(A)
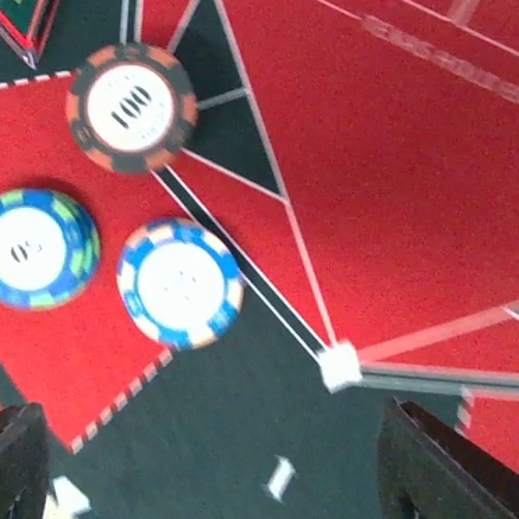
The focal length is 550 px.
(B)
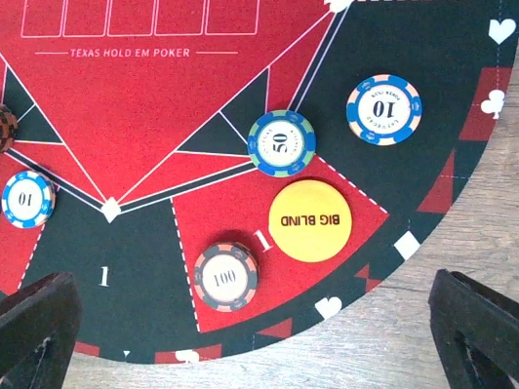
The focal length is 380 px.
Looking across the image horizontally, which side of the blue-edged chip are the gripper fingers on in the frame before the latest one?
right
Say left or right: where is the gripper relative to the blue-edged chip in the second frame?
left
